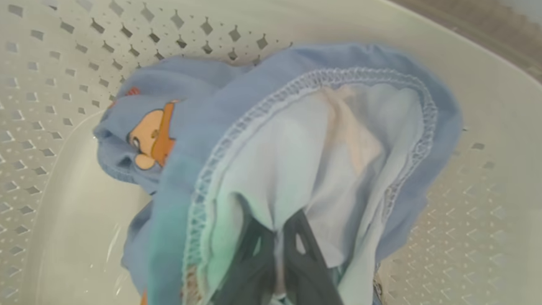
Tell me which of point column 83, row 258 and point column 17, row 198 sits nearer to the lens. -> Point column 17, row 198.
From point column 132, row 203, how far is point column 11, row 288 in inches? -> 2.8 inches.
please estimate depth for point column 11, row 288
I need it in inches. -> 6.1 inches.
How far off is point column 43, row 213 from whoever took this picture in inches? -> 6.7 inches.
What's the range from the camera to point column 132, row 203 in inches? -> 7.4 inches.
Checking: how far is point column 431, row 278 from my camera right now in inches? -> 6.8 inches.
